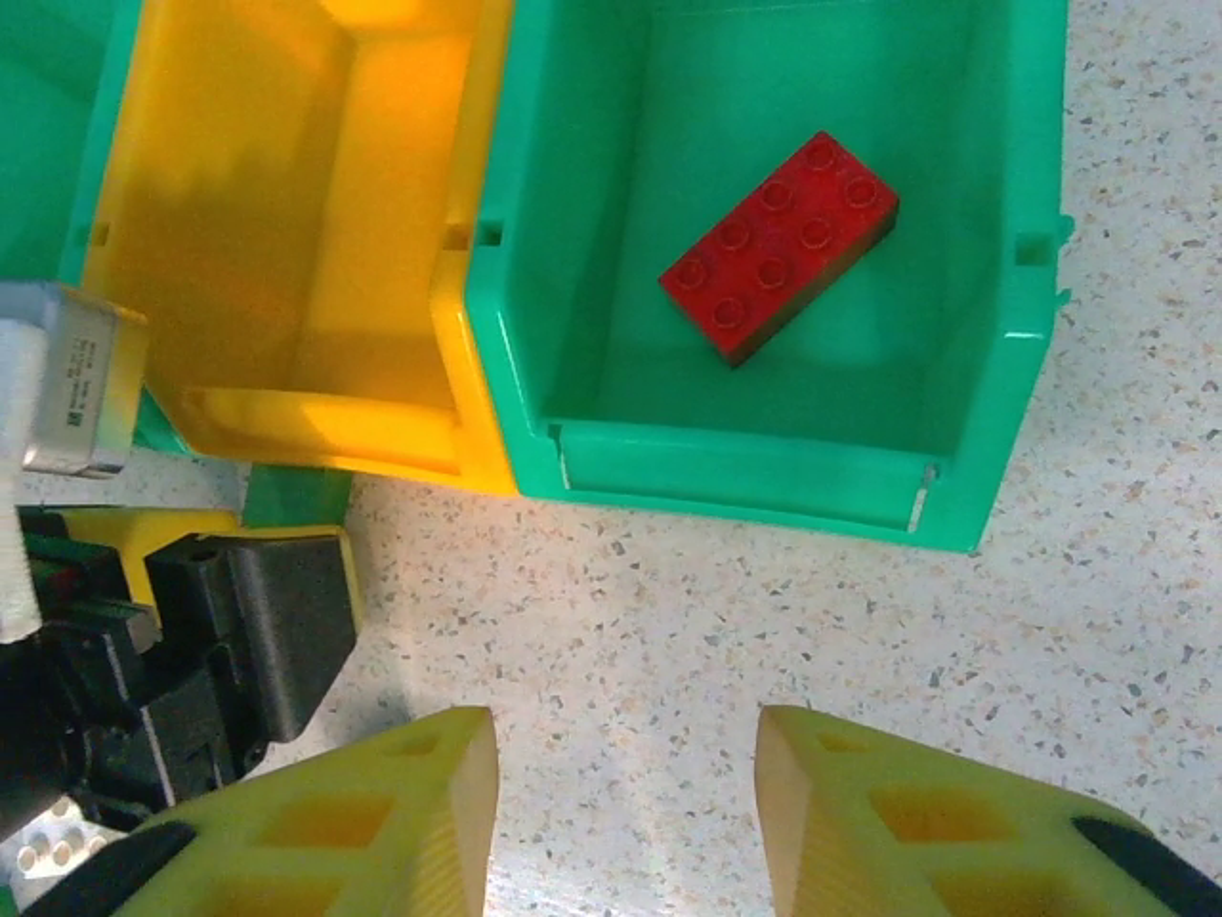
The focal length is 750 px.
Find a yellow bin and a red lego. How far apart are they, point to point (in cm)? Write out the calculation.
Yellow bin: pixel (287, 220), depth ≈ 26.5 cm
Red lego: pixel (821, 211), depth ≈ 20.9 cm
Offset across the image ≈ 17.6 cm
Depth offset = 26.5 − 20.9 = 5.6 cm
Distance = √(offset across the image² + depth offset²) = √(17.6² + 5.6²) = 18.5 cm
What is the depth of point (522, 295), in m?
0.176
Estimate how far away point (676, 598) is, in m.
0.229
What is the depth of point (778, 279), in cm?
20.8
